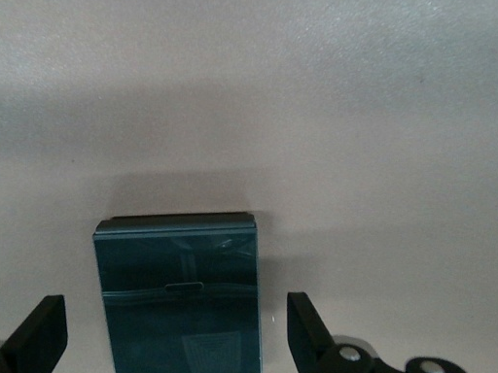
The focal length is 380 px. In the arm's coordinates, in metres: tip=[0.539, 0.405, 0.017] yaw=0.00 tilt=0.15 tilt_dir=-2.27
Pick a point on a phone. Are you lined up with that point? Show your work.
Phone: at (177, 298)
Going straight down, the gripper lands at: (177, 297)
Error right in the picture ≈ 0.000 m
Error up in the picture ≈ -0.001 m
Picture right, in the arm's axes = (cos(yaw), sin(yaw)) = (cos(0.00), sin(0.00)) = (1.000, 0.000)
Picture up, in the arm's axes = (-sin(yaw), cos(yaw)) = (0.000, 1.000)
Move = error right · picture right + error up · picture up = 0.000 · (1.000, 0.000) + (-0.001) · (0.000, 1.000) = (0.000, -0.001) m
New position = tip + move = (0.539, 0.405) + (0.000, -0.001) = (0.539, 0.404) m
Length of the move = √(0.000² + (-0.001)²) = 0.001 m
Lined up (within 0.02 m)? 0.001 < 0.02, so yes
